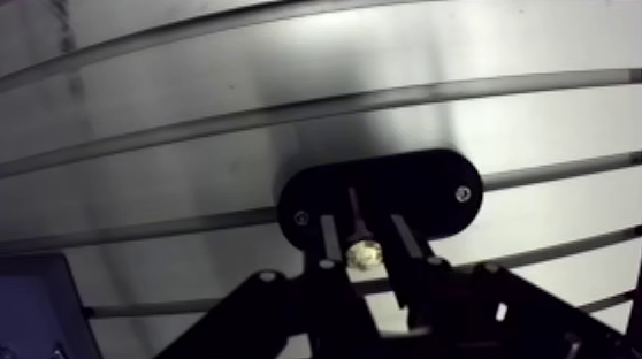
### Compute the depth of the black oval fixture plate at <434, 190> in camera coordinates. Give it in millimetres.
The estimated depth of the black oval fixture plate at <434, 190> from the camera is 216 millimetres.

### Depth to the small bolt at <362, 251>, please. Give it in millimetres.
The distance from the camera to the small bolt at <362, 251> is 178 millimetres.

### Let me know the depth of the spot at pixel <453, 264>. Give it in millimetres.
The spot at pixel <453, 264> sits 237 millimetres from the camera.

